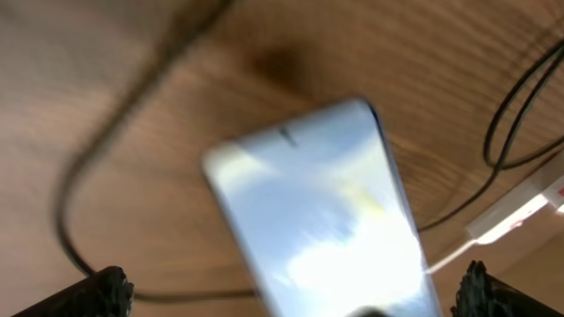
Given point (485, 169) and point (116, 217), return the one farther from the camera.
point (485, 169)
Estimate the true distance between point (116, 217) and point (12, 173). Measure in cm.
6.3
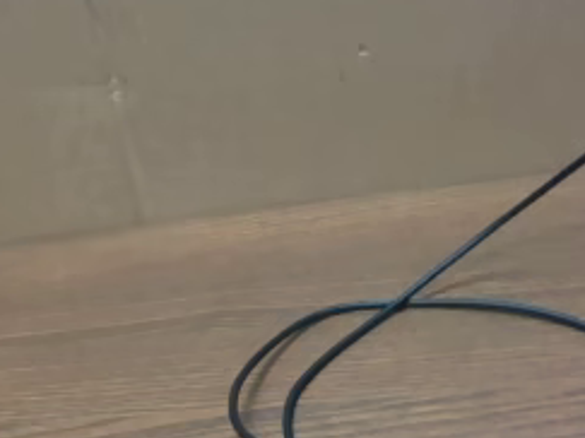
Given point (145, 427) and point (338, 46), return the one farther from the camera.
point (338, 46)
Estimate the true distance between point (357, 379) and point (338, 46). Measure in cm.
27.0
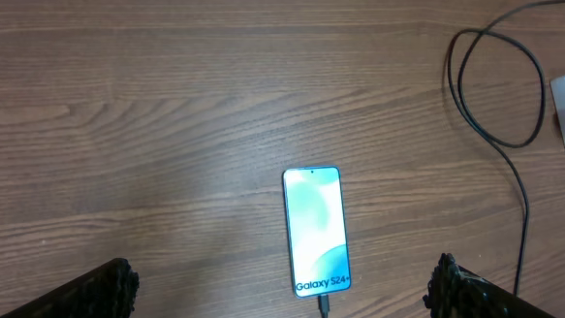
Estimate the true distance between point (226, 169) and point (218, 196). Measure in cm.
3.4
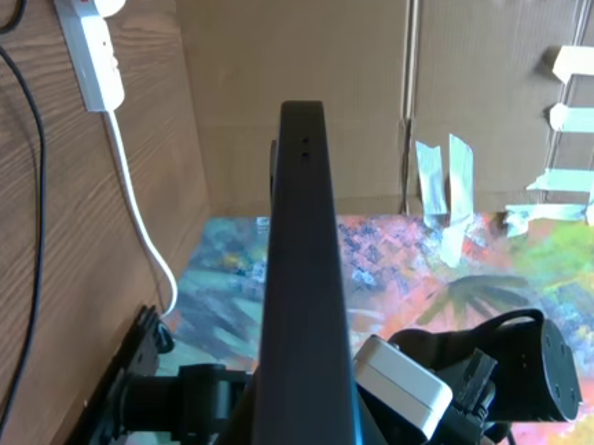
Estimate the true distance between point (492, 151) and point (479, 298). Measure in cm.
40.1
